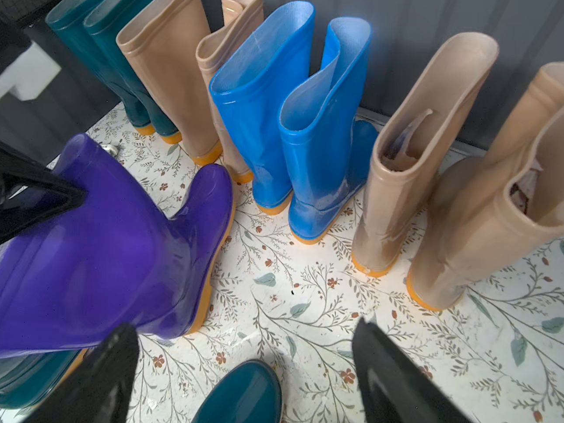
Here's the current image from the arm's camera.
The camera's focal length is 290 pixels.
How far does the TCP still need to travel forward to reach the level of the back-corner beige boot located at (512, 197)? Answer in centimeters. 10.4
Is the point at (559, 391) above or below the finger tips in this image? below
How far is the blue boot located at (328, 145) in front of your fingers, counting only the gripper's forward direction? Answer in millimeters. 204
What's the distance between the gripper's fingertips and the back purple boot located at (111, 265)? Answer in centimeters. 22.4
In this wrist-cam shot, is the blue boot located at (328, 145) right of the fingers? yep
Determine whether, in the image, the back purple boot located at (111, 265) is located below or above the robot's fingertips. above
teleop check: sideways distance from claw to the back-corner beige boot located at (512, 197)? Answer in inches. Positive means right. 6.7
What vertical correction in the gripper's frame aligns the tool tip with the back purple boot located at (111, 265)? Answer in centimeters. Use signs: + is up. -10.8
